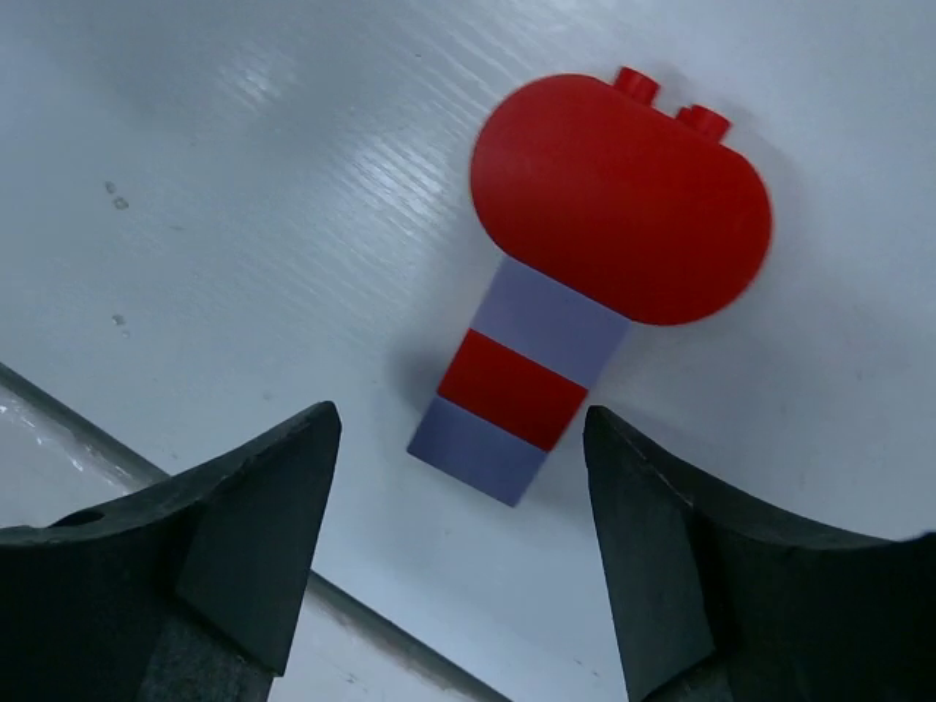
fingertip-to-lilac brick at (454, 439) lateral offset: left: 0.1 cm
the lilac brick at (454, 439) z distance from camera: 14.6 cm
